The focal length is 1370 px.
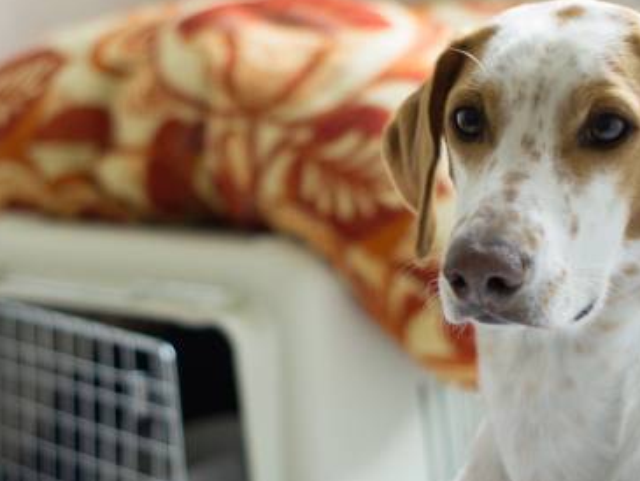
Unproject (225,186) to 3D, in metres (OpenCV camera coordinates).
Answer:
(-0.10, -0.06, 1.49)

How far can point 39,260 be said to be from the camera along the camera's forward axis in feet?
5.38

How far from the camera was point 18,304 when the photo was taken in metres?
1.66

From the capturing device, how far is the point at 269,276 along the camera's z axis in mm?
1411

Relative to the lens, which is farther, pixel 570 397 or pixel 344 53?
pixel 344 53

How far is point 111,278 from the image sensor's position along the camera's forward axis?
5.18ft

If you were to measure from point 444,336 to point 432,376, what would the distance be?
0.18 meters

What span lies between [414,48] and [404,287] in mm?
291

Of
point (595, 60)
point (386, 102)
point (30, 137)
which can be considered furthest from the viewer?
point (30, 137)

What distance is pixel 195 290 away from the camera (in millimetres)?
1475

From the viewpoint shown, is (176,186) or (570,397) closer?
(570,397)

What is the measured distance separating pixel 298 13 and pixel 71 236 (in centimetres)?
38

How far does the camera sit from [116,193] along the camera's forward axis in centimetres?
160

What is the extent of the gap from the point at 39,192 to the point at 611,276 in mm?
961

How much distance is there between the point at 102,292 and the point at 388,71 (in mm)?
413

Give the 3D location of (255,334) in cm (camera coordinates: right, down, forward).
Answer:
(-7, 10, 139)

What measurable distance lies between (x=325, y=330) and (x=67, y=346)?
0.61 m

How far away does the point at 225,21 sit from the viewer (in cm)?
153

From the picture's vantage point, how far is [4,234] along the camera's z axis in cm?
168

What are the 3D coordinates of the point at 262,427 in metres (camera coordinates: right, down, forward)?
(-0.06, 0.19, 1.39)

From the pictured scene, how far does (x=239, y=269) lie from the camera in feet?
4.73

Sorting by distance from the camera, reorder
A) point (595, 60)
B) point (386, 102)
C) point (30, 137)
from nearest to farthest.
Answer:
point (595, 60), point (386, 102), point (30, 137)

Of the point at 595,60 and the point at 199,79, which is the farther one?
the point at 199,79
